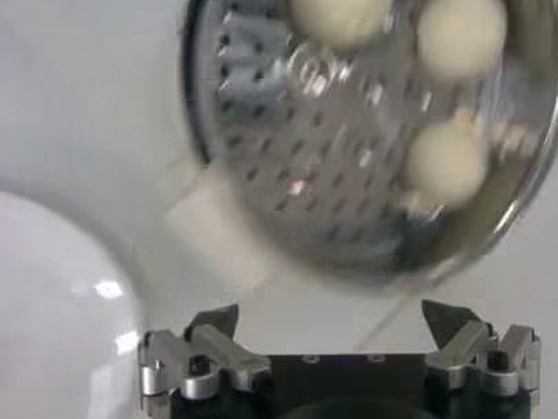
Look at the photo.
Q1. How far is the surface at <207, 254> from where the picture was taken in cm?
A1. Estimated at 29.7 cm.

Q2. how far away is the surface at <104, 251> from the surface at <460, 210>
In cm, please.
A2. Roughly 32.9 cm.

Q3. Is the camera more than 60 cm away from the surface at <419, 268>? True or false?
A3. False.

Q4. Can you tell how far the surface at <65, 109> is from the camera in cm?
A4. Somewhere near 42.1 cm.

